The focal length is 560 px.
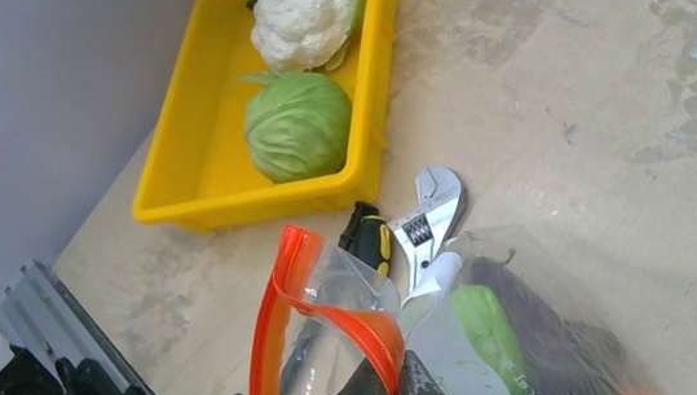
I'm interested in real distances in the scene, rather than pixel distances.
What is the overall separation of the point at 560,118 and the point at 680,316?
17.6 cm

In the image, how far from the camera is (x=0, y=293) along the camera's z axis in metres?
0.699

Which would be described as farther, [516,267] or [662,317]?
[516,267]

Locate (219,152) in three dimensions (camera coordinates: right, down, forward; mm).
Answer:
(-138, -48, 623)

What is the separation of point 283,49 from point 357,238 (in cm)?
21.1

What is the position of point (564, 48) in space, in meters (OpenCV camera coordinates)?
(0.180, -0.124, 0.457)

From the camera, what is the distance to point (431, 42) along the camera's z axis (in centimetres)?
54.0

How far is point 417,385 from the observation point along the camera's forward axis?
4.31 inches

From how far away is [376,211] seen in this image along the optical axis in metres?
0.469

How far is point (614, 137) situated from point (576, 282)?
11.5 cm

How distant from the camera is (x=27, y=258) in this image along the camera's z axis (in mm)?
705

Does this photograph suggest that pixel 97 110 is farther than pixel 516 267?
Yes

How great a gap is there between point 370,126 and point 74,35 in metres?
0.381

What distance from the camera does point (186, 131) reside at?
2.016 feet

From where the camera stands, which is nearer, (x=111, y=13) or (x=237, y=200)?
(x=237, y=200)

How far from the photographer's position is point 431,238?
0.426 metres

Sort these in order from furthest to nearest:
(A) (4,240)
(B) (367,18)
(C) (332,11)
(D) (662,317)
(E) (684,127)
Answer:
(A) (4,240)
(C) (332,11)
(B) (367,18)
(E) (684,127)
(D) (662,317)

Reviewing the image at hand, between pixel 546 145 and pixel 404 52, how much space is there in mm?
188

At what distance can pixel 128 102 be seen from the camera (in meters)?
0.711

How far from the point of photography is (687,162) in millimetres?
363

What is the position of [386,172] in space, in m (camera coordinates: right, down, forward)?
(0.034, -0.021, 0.494)

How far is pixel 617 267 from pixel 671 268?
33mm

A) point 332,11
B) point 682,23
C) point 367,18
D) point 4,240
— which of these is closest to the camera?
point 682,23
